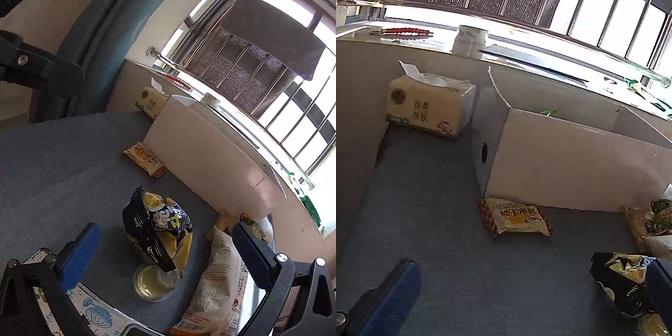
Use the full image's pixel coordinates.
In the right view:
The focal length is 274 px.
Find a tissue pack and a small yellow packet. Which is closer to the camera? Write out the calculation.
Tissue pack: pixel (430, 110), depth ≈ 39.9 cm
Small yellow packet: pixel (516, 218), depth ≈ 29.1 cm
Comparison: 29.1 < 39.9
Closer: small yellow packet
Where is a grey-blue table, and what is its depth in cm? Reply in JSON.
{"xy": [474, 318], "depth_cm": 19.6}
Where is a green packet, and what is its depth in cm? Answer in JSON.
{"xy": [665, 216], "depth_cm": 35.5}
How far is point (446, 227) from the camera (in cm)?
27.1
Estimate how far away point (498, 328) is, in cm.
19.5
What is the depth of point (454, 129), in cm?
41.8
